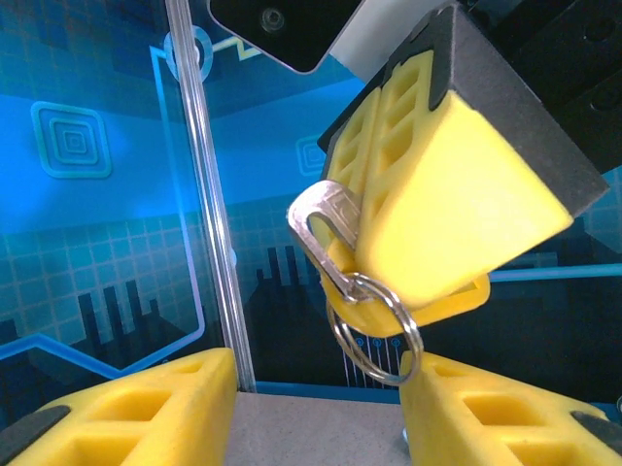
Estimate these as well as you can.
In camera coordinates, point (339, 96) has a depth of seventy centimetres.
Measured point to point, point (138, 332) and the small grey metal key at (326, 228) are sixty-eight centimetres apart.
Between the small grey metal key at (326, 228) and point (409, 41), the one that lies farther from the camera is point (409, 41).
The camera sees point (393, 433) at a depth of fifty-nine centimetres.
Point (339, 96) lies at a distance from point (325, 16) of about sixty-one centimetres.
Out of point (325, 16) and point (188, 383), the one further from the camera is point (325, 16).
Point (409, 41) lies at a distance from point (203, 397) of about ten centimetres.
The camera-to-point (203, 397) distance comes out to seven centimetres.
